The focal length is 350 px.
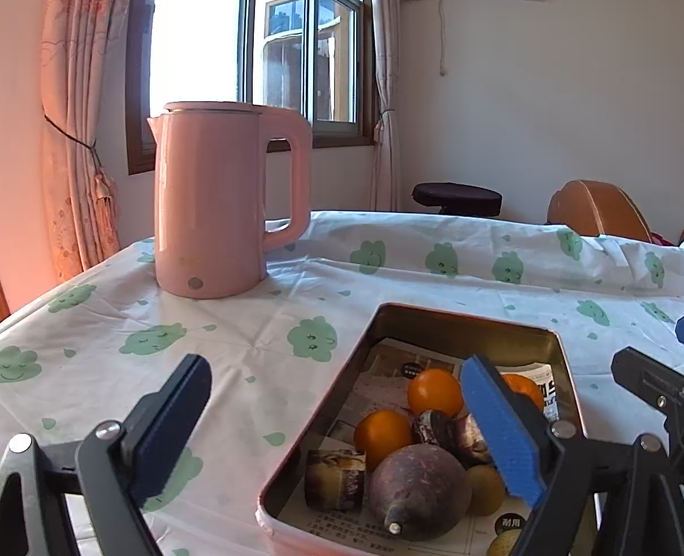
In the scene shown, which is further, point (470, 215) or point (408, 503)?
point (470, 215)

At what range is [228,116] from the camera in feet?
1.020

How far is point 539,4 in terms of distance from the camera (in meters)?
1.608

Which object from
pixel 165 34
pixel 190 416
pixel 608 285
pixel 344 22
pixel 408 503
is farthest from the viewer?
pixel 344 22

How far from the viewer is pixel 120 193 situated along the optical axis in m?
0.866

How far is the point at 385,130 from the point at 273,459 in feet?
7.753

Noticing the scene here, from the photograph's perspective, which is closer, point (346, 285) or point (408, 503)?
point (408, 503)

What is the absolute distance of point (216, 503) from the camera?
0.490ft

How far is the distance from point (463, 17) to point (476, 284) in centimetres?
258.1

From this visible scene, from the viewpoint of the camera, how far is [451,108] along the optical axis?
2.255 m

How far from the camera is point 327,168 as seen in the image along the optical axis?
187.7 cm

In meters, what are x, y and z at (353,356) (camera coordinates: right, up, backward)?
(0.007, -0.049, -0.214)

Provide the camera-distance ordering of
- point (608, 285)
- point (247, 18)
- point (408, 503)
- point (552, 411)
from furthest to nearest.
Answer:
point (247, 18)
point (608, 285)
point (552, 411)
point (408, 503)

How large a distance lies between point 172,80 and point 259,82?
51.3 centimetres

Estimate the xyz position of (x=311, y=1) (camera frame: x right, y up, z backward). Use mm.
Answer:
(-161, 1537, -1474)

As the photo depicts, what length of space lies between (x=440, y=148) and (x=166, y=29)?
6.716ft

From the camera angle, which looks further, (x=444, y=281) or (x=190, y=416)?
(x=444, y=281)

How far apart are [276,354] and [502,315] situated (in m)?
0.236

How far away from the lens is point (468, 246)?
1.436 ft

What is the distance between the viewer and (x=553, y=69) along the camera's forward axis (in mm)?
1789

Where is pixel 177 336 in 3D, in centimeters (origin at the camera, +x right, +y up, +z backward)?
(-15.2, -5.6, -29.4)

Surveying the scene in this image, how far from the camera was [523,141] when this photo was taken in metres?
2.099

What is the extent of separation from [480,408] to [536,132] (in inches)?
102.09
